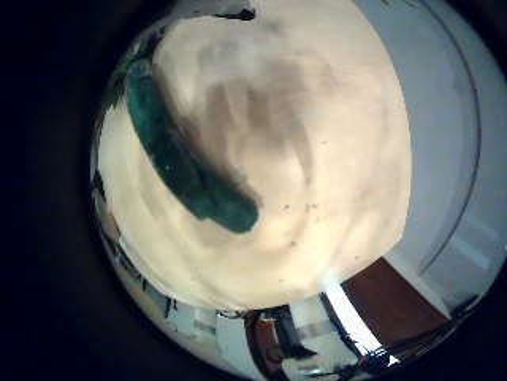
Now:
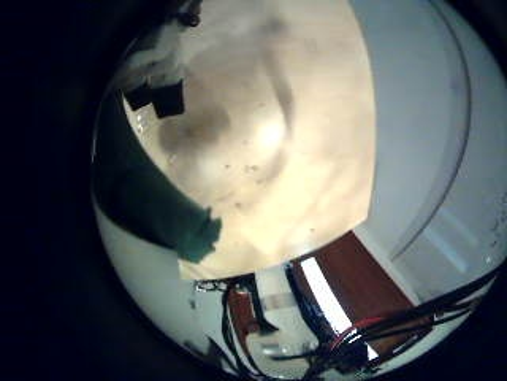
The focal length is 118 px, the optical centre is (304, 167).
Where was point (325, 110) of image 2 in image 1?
[370, 143]
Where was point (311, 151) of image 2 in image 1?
[359, 184]
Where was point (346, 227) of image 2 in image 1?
[381, 251]
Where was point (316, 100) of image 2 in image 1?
[362, 134]
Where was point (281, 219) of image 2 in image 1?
[326, 253]
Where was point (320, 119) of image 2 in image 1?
[366, 152]
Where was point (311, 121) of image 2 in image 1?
[359, 155]
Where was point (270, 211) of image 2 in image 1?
[317, 246]
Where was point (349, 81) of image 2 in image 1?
[386, 112]
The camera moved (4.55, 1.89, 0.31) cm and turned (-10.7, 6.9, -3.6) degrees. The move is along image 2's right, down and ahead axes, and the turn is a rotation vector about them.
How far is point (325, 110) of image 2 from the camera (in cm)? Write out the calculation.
In image 1: (370, 143)
Lens distortion: too large to triangulate
Depth ≈ 14.2 cm
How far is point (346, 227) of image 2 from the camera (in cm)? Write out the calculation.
In image 1: (381, 251)
Lens distortion: too large to triangulate
Depth ≈ 28.9 cm
